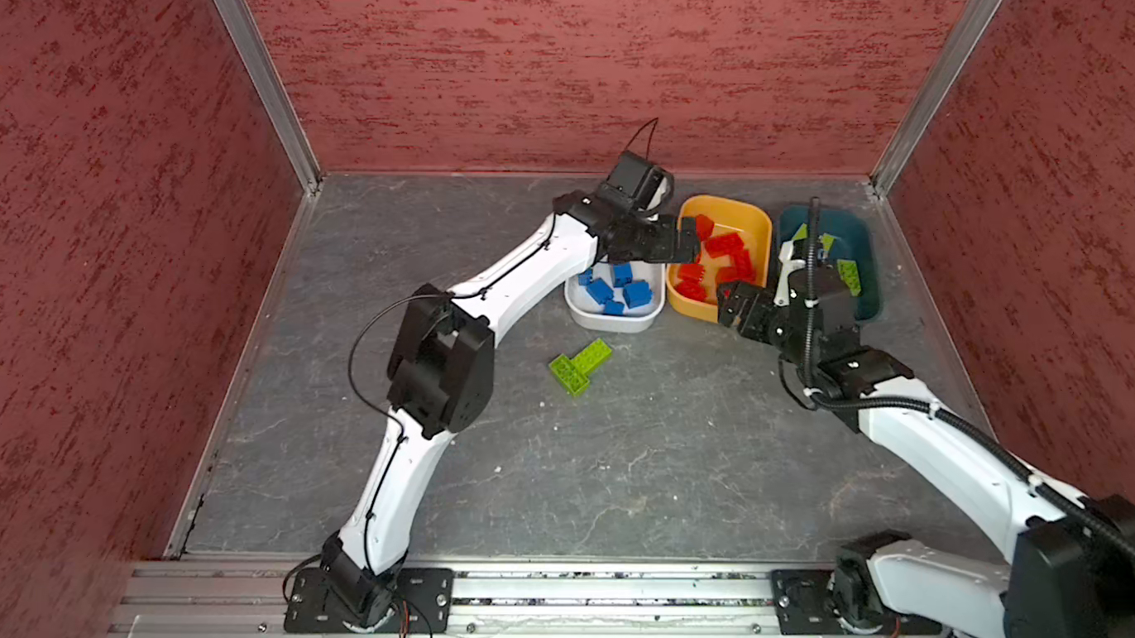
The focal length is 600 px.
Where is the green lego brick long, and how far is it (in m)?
(591, 357), 0.963 m
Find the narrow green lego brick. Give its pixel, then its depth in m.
(568, 374), 0.946 m
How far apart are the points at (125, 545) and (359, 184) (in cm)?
69.6
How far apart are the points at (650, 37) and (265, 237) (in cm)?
78.2
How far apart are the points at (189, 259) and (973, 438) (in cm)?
98.8
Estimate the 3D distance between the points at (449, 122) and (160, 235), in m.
0.523
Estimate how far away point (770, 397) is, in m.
0.937
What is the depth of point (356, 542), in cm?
64.0
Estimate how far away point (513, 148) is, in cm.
122.1
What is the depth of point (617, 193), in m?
0.747
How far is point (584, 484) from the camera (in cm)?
85.5
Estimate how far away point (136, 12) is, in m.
0.776
